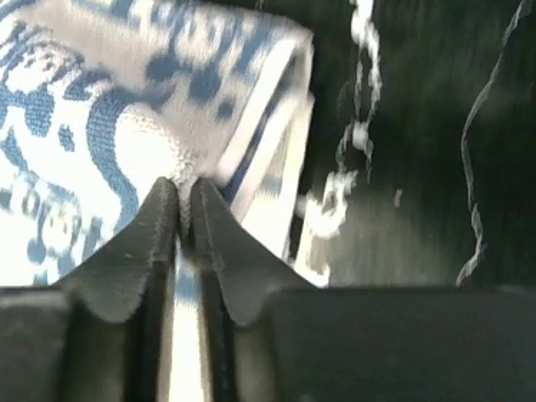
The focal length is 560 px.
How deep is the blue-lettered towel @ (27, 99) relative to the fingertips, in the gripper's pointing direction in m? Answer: 0.035 m
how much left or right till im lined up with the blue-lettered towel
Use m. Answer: 0.048 m left
